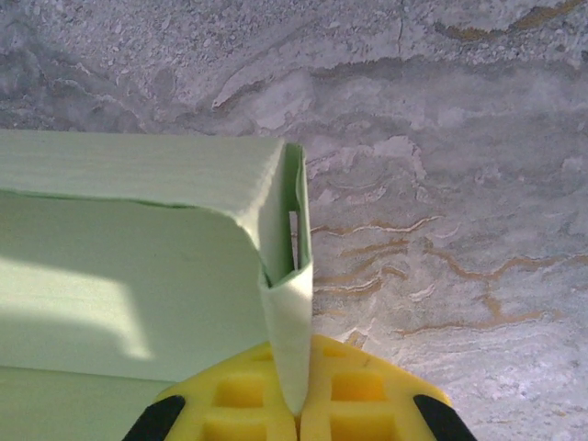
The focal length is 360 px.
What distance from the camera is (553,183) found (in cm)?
10.5

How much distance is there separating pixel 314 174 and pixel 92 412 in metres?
0.131

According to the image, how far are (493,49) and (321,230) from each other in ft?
0.255

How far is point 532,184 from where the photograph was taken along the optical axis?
107 mm

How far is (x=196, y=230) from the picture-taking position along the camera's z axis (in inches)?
4.78

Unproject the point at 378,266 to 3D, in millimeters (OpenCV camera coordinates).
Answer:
(28, 15, 121)

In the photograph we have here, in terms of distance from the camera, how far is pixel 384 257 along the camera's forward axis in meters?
0.120

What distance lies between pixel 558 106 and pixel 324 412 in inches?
4.22

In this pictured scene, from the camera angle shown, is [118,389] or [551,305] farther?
[118,389]

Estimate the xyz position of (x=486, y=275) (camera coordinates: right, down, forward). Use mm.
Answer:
(60, 17, 112)

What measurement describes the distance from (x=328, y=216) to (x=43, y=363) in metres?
0.144

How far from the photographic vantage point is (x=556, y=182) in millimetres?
105

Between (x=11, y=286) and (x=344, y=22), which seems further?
(x=11, y=286)

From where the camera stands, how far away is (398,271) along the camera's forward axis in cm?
11.9

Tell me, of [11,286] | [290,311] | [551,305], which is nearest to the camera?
[290,311]

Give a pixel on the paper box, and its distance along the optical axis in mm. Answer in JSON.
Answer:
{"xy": [287, 303], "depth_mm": 60}

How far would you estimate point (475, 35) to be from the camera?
4.30 inches

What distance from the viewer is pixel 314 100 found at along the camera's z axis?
0.408 feet
